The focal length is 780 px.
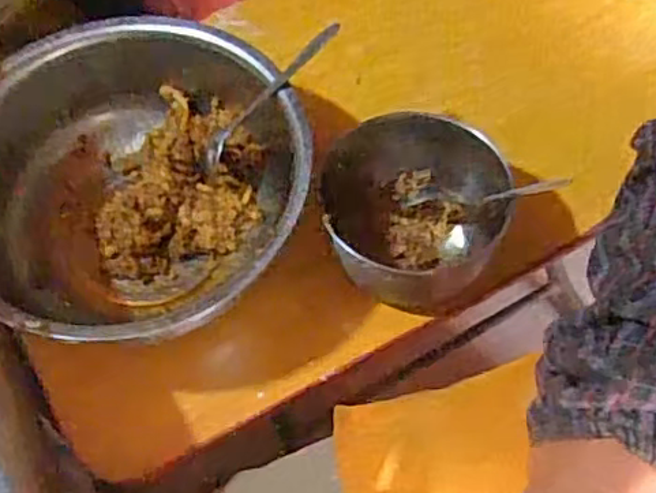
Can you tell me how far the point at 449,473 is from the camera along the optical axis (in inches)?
18.83

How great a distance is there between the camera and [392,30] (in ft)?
2.57

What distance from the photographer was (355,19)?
786 mm

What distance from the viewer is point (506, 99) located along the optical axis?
30.05 inches

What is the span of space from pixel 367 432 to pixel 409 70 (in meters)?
0.38

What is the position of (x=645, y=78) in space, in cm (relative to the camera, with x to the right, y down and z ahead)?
(30.0, -15.5, 76.7)

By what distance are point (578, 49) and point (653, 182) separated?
0.45 meters

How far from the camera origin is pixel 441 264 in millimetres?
641

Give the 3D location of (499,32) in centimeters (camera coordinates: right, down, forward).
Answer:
(16.6, -20.4, 78.6)

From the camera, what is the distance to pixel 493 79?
2.519 feet

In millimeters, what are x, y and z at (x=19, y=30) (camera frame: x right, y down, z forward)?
(-572, -394, 1469)

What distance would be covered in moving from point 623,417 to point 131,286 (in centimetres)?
44.1

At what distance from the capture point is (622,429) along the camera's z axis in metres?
0.30

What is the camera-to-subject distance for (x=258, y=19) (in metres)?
0.79

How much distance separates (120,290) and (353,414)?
0.747ft

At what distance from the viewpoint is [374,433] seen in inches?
20.27
